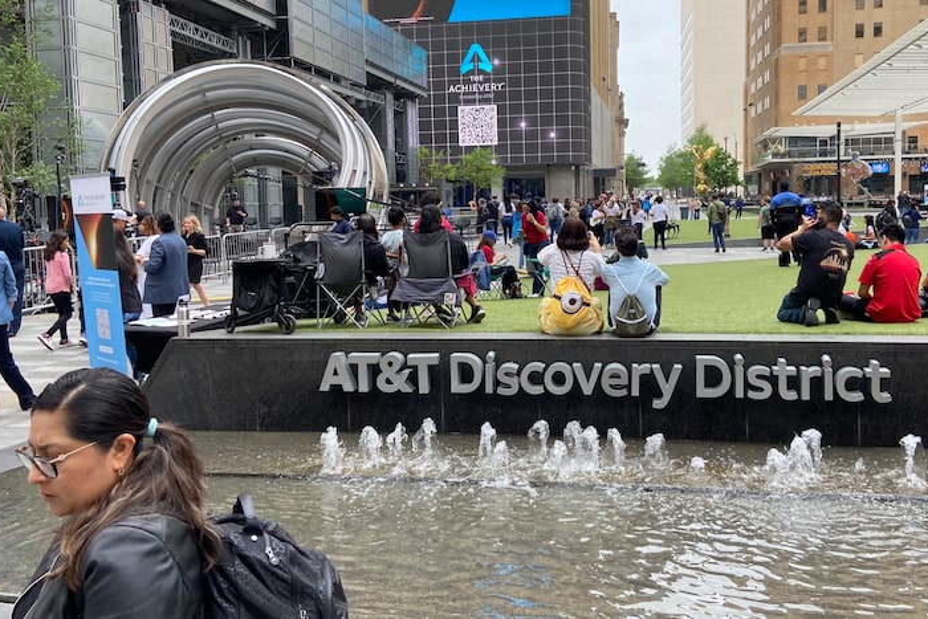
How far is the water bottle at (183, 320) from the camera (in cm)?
975.0
